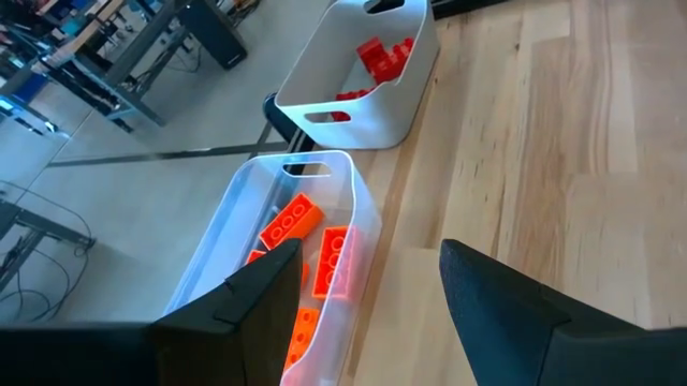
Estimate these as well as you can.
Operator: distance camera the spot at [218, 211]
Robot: 33.0 centimeters
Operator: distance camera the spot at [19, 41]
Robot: 241.7 centimeters
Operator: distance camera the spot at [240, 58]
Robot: 299.9 centimeters
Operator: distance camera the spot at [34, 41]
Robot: 236.3 centimeters
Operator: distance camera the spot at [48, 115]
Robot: 389.0 centimeters
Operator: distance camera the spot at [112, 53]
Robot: 287.5 centimeters
